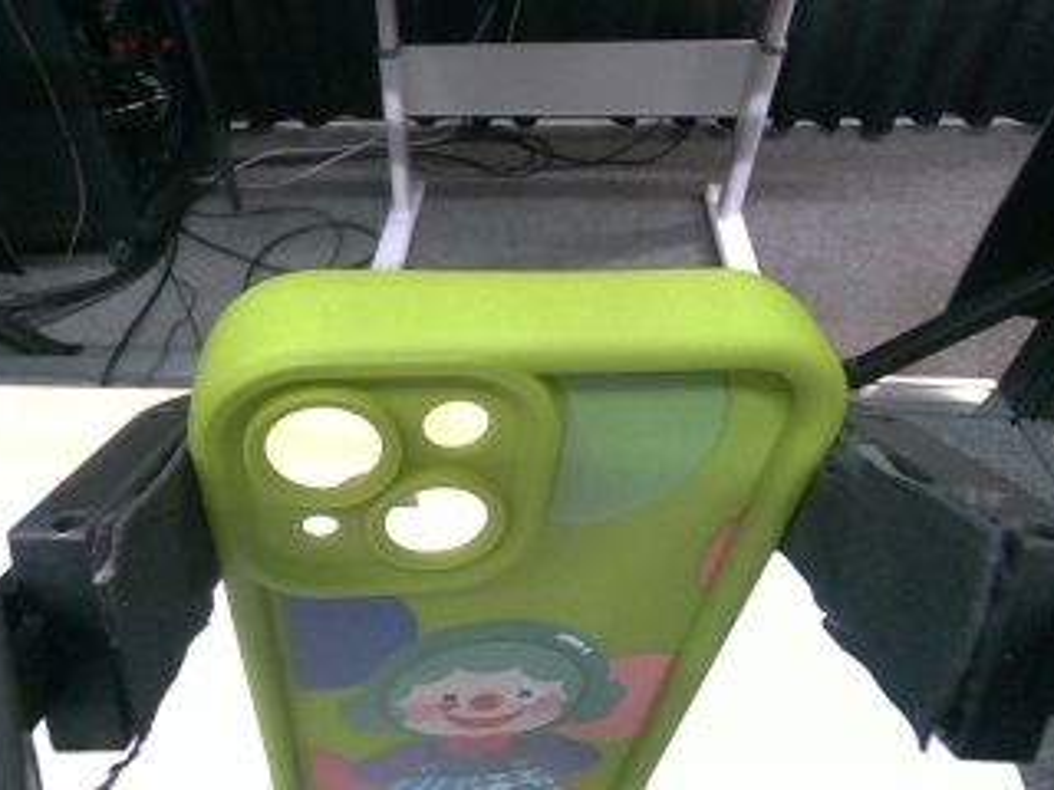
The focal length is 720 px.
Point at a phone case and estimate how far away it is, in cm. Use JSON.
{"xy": [508, 452], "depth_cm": 7.9}
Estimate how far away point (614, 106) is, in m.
1.512
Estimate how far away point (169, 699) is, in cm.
28.9
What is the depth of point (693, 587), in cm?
9.5
